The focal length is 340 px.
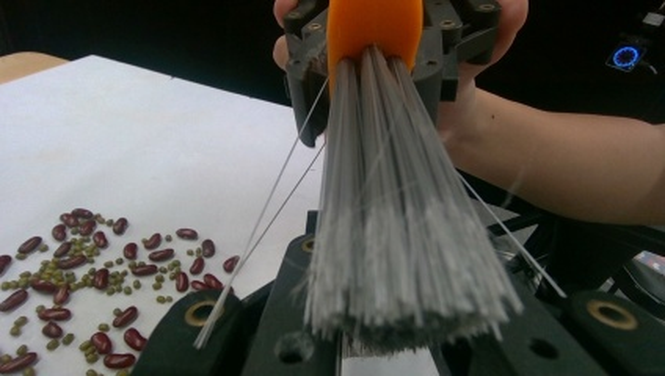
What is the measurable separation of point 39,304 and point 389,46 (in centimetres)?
24.6

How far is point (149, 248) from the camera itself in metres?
0.252

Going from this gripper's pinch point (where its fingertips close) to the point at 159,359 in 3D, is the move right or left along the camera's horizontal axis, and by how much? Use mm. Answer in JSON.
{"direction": "left", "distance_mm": 39}

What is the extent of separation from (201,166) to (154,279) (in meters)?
0.144

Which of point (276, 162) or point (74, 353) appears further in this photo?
point (276, 162)

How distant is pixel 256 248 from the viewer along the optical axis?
0.278 meters

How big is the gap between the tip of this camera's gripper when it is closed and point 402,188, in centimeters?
4.8

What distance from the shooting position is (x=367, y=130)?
74 millimetres

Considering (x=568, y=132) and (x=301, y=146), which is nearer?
(x=568, y=132)

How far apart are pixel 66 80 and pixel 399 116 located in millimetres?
518

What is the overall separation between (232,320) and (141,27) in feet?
3.254

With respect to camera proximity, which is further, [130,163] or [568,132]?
[130,163]

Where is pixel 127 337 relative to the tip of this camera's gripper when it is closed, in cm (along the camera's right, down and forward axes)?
(-12.8, 8.5, 8.4)

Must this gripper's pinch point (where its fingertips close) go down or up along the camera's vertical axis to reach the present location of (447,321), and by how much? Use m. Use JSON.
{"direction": "down", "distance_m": 0.018}

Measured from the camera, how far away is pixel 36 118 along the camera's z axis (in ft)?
1.165

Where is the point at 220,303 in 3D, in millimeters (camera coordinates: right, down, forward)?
(-23, 24, 70)

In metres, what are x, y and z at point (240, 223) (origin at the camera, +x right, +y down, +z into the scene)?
(-0.080, 0.031, 0.297)

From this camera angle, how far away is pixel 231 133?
0.417 metres

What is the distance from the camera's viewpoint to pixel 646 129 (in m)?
0.280

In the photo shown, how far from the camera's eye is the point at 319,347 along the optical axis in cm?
5.7

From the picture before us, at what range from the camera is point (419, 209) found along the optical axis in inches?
2.42

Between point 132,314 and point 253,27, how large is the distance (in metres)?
0.681

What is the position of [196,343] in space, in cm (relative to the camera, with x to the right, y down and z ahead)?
(-2.4, 2.8, 6.0)

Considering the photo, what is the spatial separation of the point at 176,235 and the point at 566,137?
1.044 feet

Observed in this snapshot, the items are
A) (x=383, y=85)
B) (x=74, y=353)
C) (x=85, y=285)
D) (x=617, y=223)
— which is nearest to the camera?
(x=383, y=85)

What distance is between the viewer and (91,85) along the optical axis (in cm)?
43.6

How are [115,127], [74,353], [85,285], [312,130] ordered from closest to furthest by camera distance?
[312,130] → [74,353] → [85,285] → [115,127]
